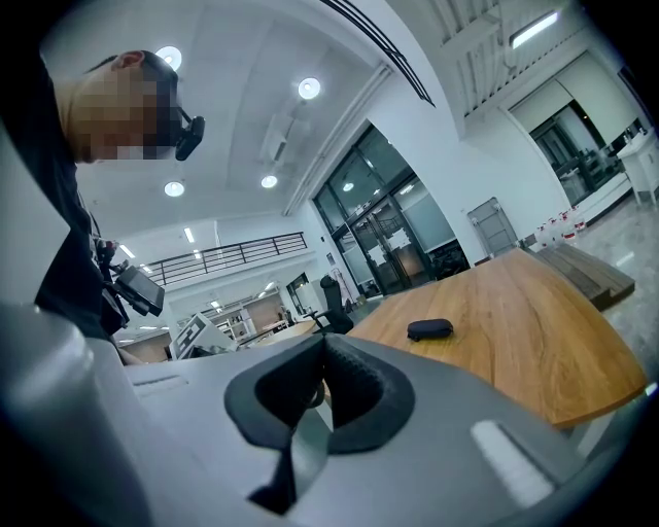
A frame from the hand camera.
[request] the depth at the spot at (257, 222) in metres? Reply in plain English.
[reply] Measured from the camera, the spot at (257, 222) is 5.40 meters away.
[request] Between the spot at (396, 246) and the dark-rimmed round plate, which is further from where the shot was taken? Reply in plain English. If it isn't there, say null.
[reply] null
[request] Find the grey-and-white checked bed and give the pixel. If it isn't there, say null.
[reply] null
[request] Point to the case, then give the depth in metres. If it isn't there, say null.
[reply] (429, 330), 0.38 meters
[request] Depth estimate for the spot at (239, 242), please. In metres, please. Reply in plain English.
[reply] The spot at (239, 242) sits 4.81 meters from the camera.
